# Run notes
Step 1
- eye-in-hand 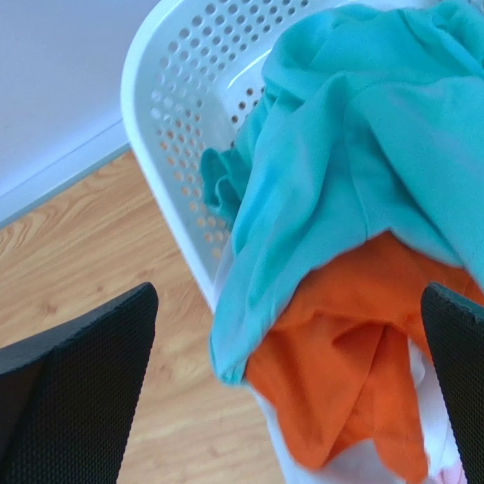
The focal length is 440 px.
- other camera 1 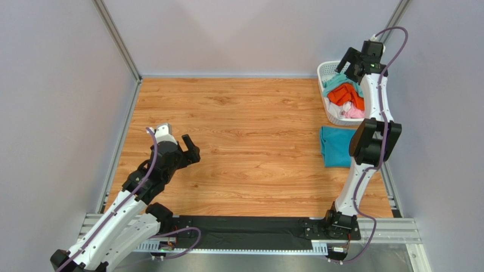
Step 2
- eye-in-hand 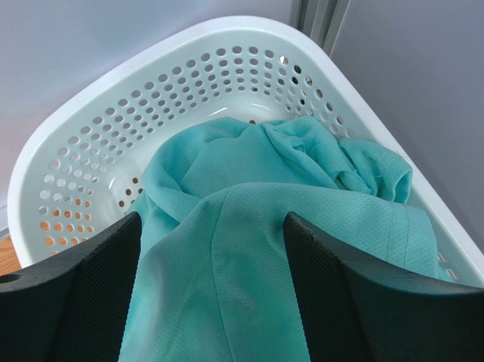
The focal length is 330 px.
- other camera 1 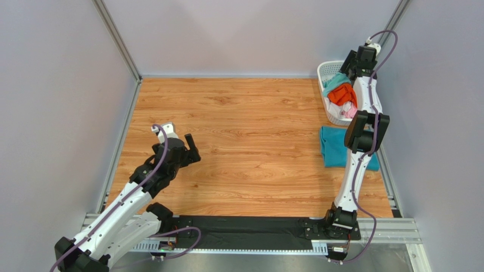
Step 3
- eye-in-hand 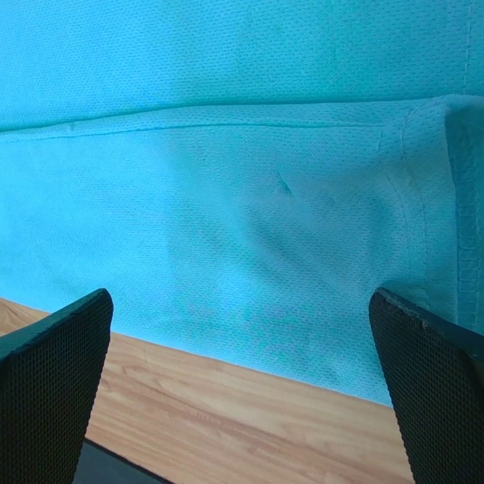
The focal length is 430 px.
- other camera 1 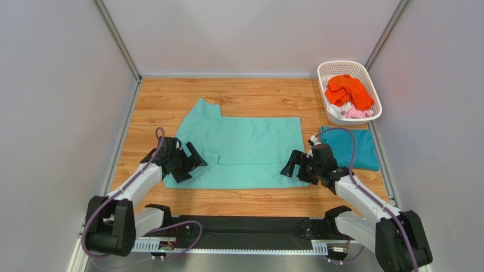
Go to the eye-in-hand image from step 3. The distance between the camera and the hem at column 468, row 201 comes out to 122 millimeters.
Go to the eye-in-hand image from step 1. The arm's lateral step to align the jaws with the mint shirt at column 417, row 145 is 60 millimeters right.
